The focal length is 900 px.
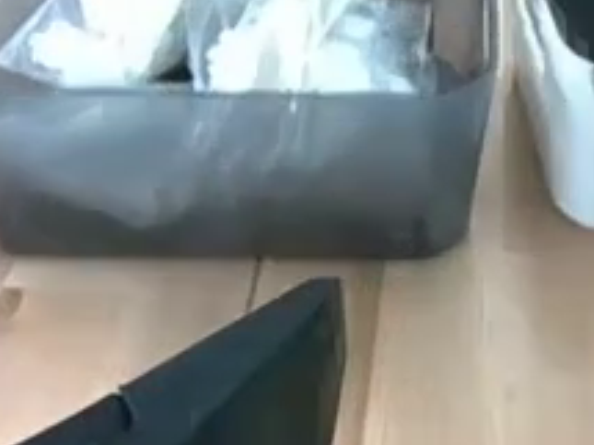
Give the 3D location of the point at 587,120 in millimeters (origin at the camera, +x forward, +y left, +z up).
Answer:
(285, -96, 34)

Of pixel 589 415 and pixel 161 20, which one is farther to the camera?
pixel 161 20

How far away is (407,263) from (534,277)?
0.046 metres

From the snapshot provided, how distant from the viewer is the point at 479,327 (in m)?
0.303

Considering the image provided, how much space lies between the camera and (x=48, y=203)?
32.7 centimetres

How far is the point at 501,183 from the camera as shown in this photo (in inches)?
13.71

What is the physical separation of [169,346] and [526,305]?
120mm

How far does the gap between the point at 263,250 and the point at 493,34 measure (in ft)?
0.369

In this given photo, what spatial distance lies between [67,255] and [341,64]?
0.121 meters

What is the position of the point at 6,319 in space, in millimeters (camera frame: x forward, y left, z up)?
(332, 94, -32)

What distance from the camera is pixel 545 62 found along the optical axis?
301 millimetres

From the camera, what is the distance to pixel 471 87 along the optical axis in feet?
0.877

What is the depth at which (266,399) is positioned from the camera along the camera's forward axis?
8.4cm

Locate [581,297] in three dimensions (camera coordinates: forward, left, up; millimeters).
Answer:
(306, -100, -27)

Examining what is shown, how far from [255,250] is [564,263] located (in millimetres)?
111

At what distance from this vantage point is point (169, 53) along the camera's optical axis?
339 mm

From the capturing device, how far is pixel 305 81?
301mm

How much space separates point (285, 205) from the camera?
0.313m

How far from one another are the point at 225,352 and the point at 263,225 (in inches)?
9.19
